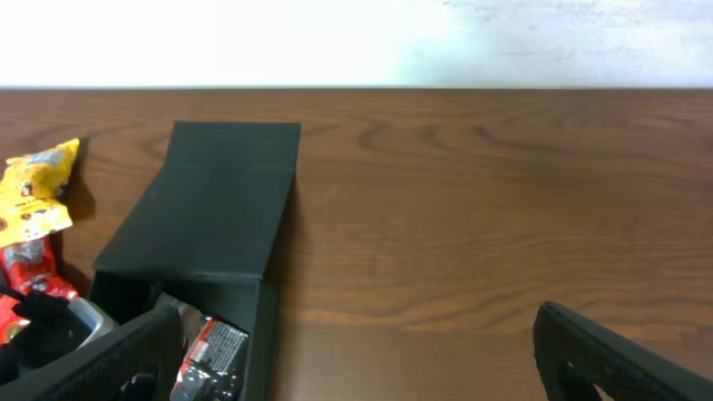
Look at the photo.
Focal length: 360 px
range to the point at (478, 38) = 0.483 m
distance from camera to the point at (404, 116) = 0.545 m
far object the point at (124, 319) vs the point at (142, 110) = the point at (142, 110)
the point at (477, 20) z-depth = 0.459 m
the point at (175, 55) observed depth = 0.549 m
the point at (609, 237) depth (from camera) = 0.464 m
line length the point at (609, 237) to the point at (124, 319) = 0.624 m
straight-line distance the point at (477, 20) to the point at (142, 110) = 0.521 m
